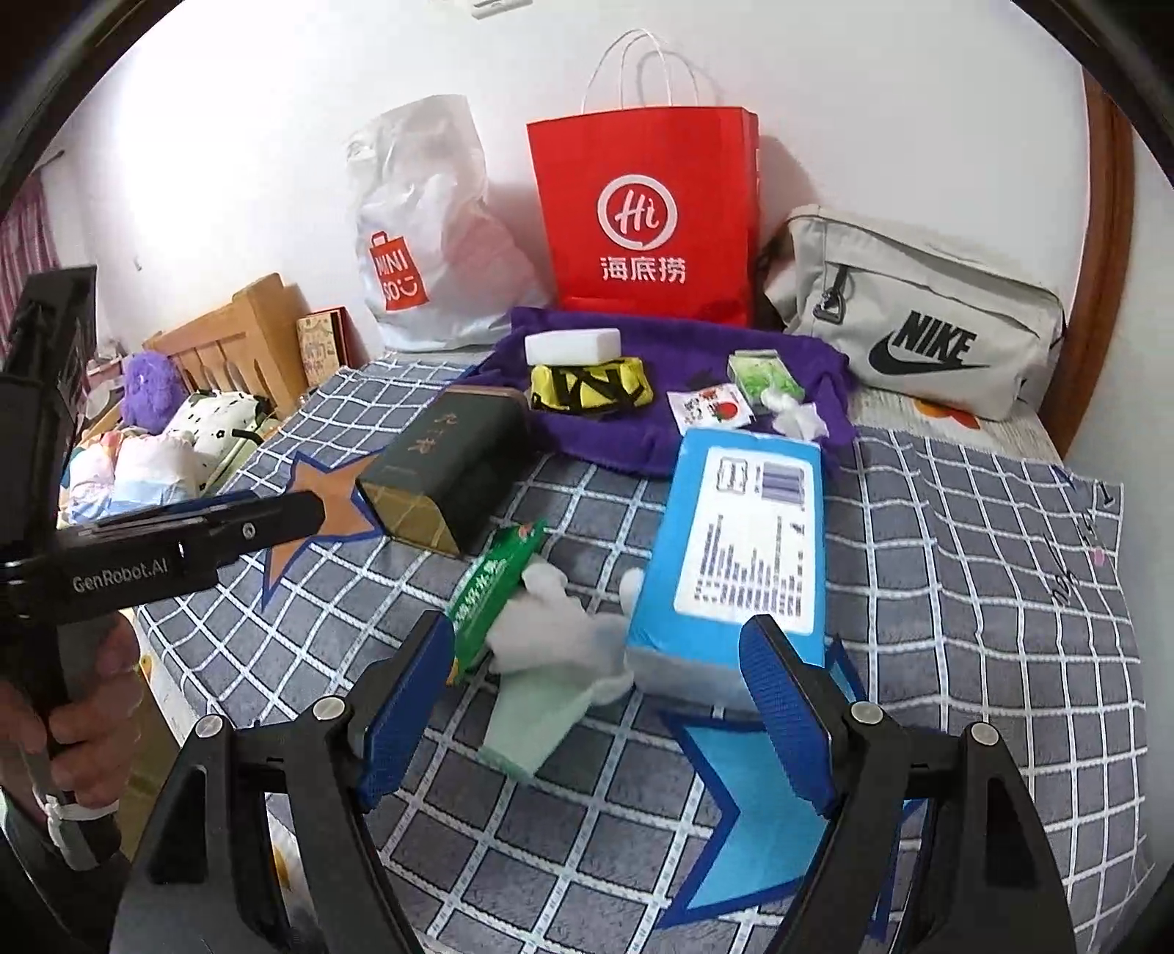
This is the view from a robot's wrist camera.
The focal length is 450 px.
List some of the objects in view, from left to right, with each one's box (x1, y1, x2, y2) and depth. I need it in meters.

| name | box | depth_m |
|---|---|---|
| white plastic bag | [347, 95, 548, 352] | 0.430 |
| dark green box | [357, 385, 532, 556] | 0.264 |
| green snack packet | [447, 519, 546, 685] | 0.238 |
| purple cloth | [462, 307, 856, 478] | 0.458 |
| crumpled white green cloth | [480, 557, 643, 779] | 0.209 |
| red paper bag | [528, 106, 759, 327] | 0.388 |
| yellow black pouch | [531, 357, 654, 414] | 0.390 |
| blue and white box | [628, 429, 825, 711] | 0.213 |
| small white packet | [667, 383, 754, 436] | 0.360 |
| green snack packet | [728, 350, 805, 411] | 0.373 |
| small white packet | [762, 388, 828, 443] | 0.293 |

